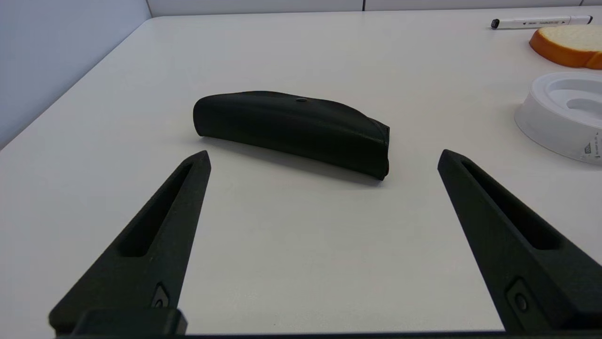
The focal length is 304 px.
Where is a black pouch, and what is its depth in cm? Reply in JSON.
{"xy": [291, 129], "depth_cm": 25.5}
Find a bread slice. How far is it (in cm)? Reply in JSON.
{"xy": [567, 44], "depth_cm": 39.5}
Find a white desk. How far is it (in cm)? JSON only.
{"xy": [301, 244], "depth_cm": 20.8}
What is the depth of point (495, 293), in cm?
8.5
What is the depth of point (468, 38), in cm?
47.9
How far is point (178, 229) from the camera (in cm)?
8.7
